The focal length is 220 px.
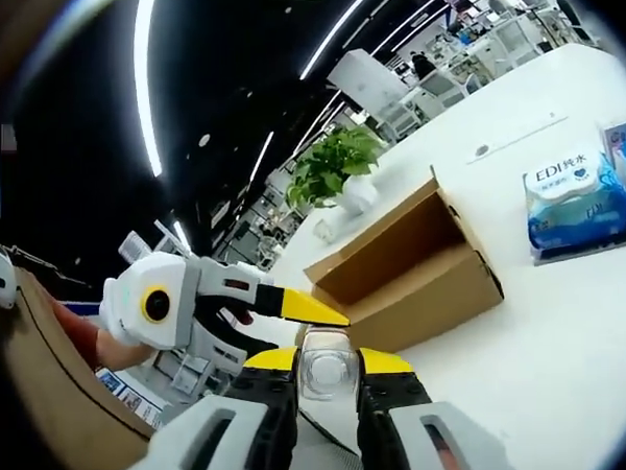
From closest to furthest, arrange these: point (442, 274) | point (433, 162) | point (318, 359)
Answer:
point (318, 359) < point (442, 274) < point (433, 162)

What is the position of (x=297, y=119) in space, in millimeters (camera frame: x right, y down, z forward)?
(-429, -2975, 5136)

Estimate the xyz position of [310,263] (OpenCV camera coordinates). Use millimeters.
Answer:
(-11, 117, 893)

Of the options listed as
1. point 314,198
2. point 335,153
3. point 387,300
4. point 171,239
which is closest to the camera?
point 387,300

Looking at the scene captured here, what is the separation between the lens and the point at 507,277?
17.6cm

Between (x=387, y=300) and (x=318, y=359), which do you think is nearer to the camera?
(x=318, y=359)

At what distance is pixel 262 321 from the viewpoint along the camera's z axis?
92.8 centimetres

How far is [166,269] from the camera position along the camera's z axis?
13.4 cm

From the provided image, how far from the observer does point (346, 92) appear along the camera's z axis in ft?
15.011

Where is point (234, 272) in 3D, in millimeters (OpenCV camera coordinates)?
(-62, 28, 163)

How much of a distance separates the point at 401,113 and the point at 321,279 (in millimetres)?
3253

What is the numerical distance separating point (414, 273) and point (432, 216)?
3.95 inches

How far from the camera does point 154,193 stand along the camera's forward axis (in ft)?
8.794

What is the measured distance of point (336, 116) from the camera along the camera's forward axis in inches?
206.71

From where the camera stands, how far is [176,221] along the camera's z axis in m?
3.826

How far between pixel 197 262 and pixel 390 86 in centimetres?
559.1

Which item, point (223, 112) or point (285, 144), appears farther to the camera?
point (285, 144)

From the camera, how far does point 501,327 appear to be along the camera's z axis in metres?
0.148

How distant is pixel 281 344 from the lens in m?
0.589

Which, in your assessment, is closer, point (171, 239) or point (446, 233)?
point (446, 233)

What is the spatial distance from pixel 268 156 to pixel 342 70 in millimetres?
2915

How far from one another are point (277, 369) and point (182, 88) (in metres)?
2.875

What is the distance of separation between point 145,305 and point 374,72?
5.752 m
